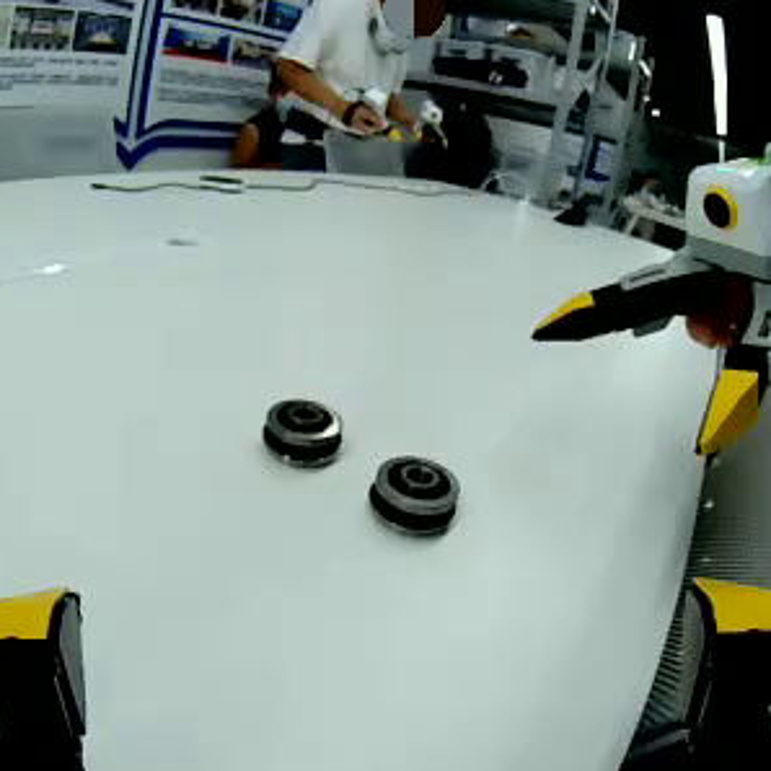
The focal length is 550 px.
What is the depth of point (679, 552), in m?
0.257
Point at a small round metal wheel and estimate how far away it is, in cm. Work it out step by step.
Pixel: (304, 430)
Edges: (265, 433), (340, 433)
Apparent size = 340 - 265 = 75 px
Real size ≈ 4.0 cm
Depth = focal length · real size / apparent size = 550 · 4.0 / 75 = 29.3 cm
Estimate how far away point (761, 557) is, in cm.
25.2
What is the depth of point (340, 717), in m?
0.154
